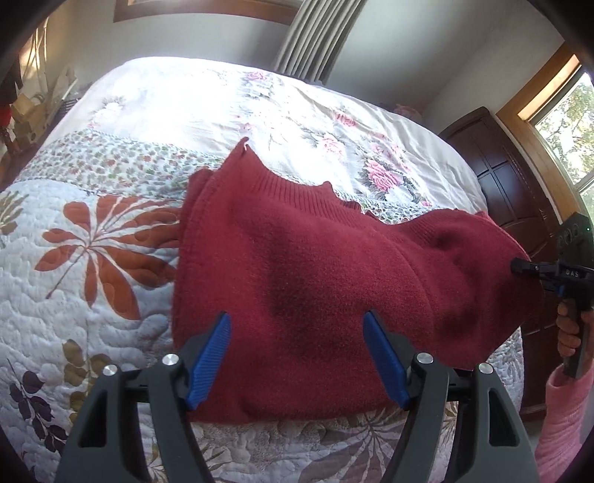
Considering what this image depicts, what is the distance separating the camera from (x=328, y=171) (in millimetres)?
609

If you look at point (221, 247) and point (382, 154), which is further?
point (382, 154)

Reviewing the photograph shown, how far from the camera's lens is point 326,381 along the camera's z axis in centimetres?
15.5

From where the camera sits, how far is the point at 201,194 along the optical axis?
18.7 cm

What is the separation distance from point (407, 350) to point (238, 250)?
0.146 m

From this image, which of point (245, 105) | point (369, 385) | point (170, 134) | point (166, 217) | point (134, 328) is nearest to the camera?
point (134, 328)

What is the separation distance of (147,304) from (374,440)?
0.233 meters

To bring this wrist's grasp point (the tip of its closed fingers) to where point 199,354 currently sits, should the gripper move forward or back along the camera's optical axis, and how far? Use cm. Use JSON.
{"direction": "back", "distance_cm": 5.3}

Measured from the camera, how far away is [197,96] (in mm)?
592

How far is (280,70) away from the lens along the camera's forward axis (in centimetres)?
115.2

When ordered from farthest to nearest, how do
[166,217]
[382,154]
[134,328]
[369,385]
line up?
[382,154] → [166,217] → [369,385] → [134,328]

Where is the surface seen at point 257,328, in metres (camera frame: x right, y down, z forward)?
(-0.028, 0.054, 0.156)

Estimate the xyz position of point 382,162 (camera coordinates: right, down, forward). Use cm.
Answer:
(29.4, -31.0, 70.5)

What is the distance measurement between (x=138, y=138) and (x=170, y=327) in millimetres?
582

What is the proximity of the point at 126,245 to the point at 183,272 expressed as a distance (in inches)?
2.68

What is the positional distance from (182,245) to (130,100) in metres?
0.802

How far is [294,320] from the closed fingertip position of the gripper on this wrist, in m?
0.040

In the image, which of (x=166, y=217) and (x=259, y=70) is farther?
(x=259, y=70)

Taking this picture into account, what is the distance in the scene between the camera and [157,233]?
17.5cm

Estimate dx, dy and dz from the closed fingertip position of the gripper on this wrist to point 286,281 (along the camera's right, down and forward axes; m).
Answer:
(-0.008, -0.012, 0.048)

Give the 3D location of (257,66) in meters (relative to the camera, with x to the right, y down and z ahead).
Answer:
(-0.276, -1.297, 1.177)

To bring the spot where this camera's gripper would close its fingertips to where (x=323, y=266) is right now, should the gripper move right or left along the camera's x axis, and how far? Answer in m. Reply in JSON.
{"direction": "right", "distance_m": 0.022}

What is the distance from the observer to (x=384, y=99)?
141.5 centimetres

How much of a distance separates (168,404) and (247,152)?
9.79 inches

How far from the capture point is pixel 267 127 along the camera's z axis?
605 millimetres

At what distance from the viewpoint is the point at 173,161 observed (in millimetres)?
292
